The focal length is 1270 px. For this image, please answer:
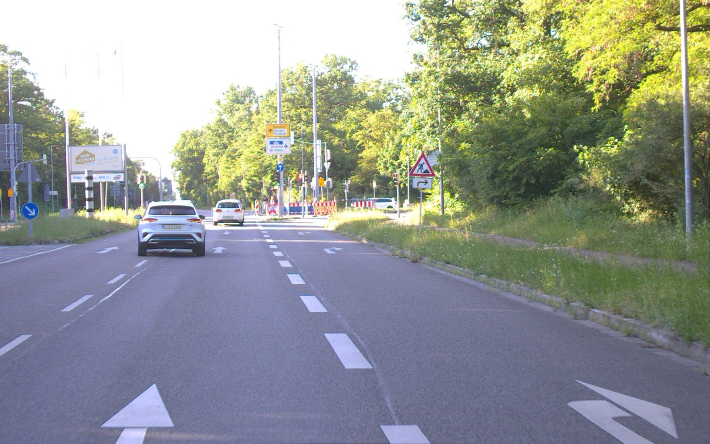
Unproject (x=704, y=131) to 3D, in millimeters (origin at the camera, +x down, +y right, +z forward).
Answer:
(-1937, 7960, 28646)

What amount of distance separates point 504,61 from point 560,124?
413 inches

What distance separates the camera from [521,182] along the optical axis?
1986 inches

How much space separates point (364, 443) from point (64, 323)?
8.52 m

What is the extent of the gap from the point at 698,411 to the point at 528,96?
4655 centimetres

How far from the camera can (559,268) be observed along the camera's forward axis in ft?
67.8

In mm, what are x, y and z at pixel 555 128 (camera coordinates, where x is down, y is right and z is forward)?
(-3469, 7996, 49887)

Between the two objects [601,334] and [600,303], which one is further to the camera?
[600,303]

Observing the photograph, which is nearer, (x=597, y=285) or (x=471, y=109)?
(x=597, y=285)

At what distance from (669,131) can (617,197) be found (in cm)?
743

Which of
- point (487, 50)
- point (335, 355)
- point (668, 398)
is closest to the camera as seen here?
point (668, 398)

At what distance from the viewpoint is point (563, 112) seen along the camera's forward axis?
5130cm

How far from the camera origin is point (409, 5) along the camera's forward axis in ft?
203

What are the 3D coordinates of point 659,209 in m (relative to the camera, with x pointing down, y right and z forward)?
(-0.23, 8.28, 34.16)

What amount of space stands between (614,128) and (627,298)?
34527 mm

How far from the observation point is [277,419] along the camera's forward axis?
29.5 ft

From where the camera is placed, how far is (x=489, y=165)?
52.3m

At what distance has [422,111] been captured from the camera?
66765 millimetres

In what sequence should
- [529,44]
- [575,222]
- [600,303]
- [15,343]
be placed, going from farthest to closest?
[529,44], [575,222], [600,303], [15,343]

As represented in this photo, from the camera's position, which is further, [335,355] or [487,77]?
[487,77]

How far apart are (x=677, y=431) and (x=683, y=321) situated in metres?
4.80

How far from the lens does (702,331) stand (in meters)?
13.0

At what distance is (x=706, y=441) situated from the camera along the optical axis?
27.2 feet
